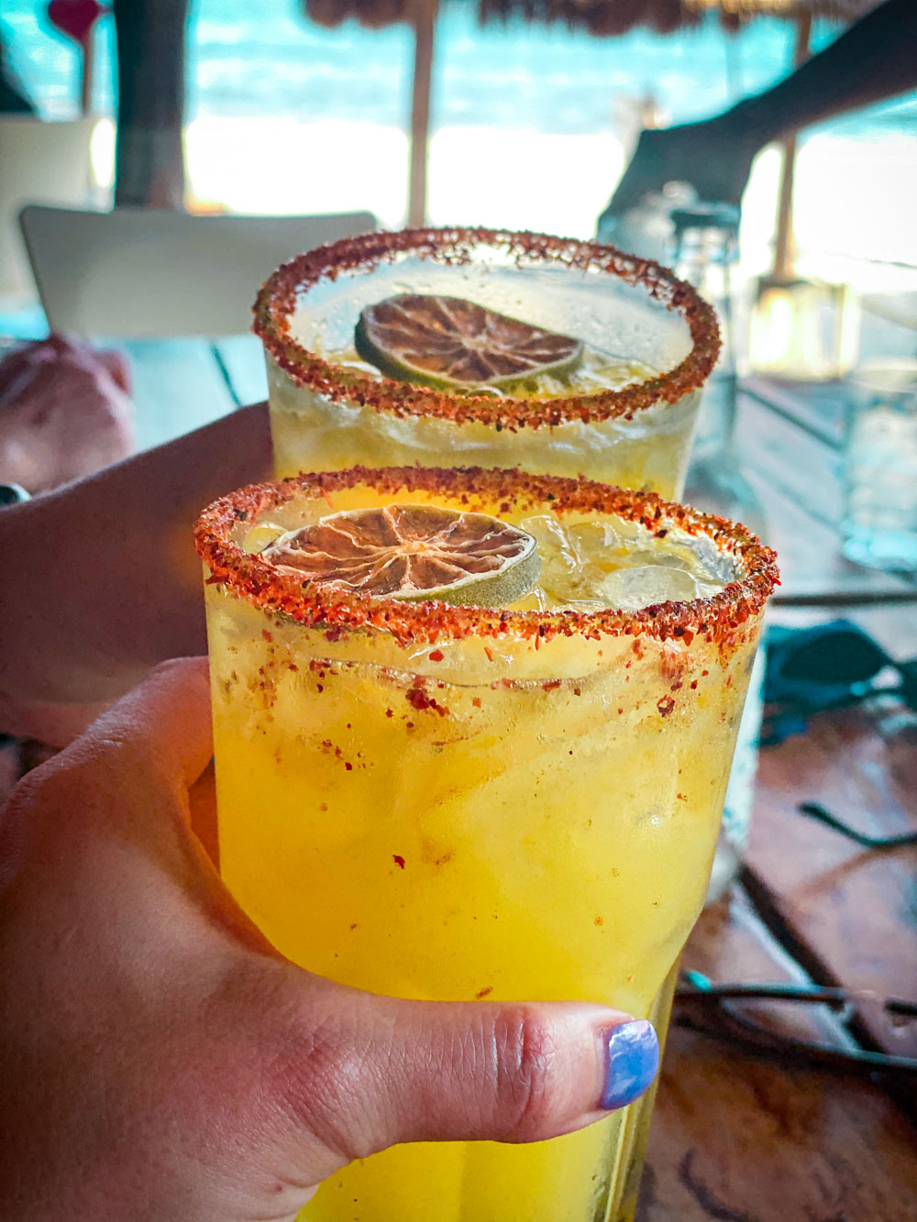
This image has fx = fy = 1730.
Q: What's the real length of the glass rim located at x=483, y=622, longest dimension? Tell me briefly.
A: Maybe 8.4 centimeters.
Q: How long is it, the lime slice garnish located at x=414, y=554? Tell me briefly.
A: My estimate is 4.2 centimeters.
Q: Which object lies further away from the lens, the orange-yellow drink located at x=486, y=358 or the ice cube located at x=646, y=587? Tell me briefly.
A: The orange-yellow drink is more distant.
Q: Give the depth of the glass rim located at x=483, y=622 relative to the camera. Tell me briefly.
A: Its depth is about 23.3 centimeters.
